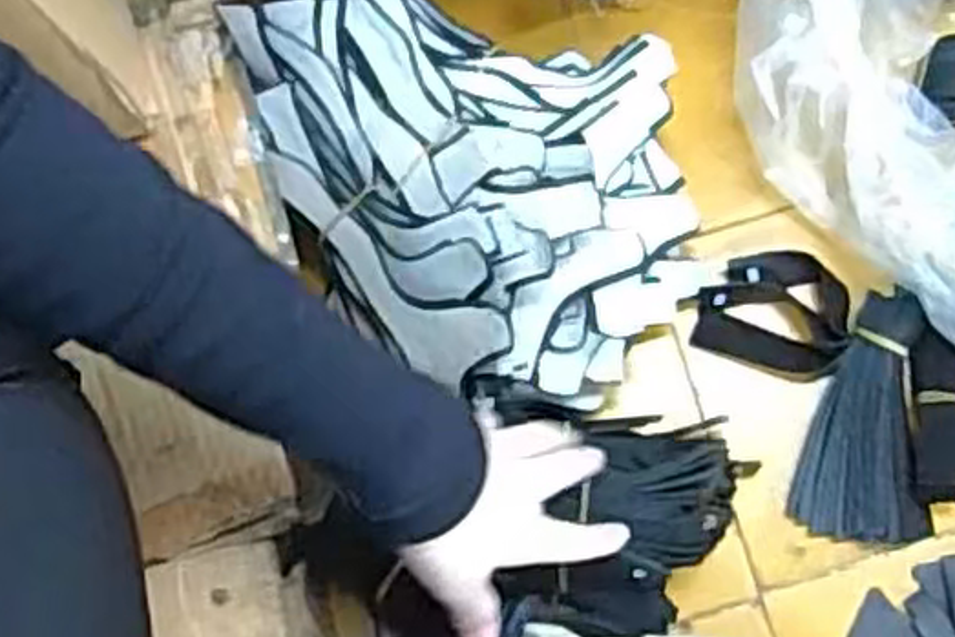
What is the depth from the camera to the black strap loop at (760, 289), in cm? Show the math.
Edge pixels: (694, 313), (851, 313)
Physical size parallel to the image plane ≈ 8.8 cm
Size in the image = 851 - 694 = 157 px
Focal length ≈ 1230 px
Distance from the camera = focal length × physical size / size in the image = 1230 × 8.8 / 157 = 68.9 cm
